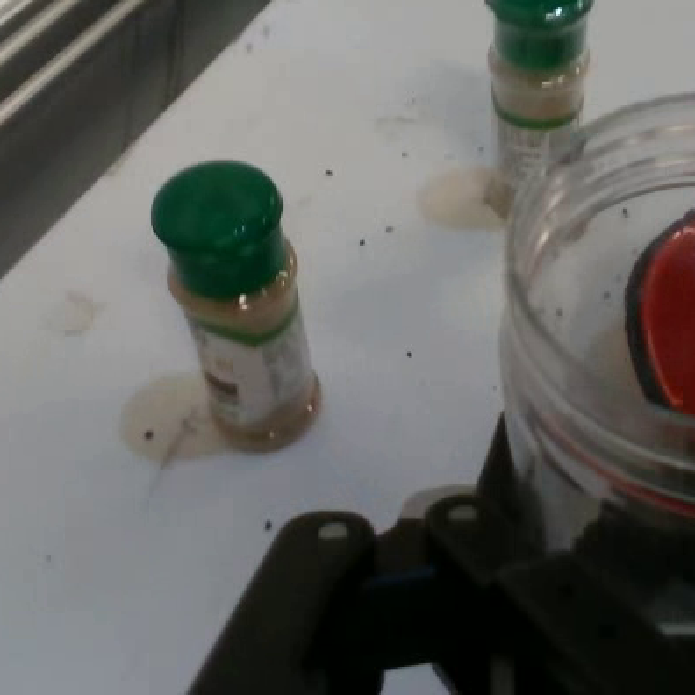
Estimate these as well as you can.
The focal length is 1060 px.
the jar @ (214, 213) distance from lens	29.4cm.
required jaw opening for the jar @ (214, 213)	3.2cm.
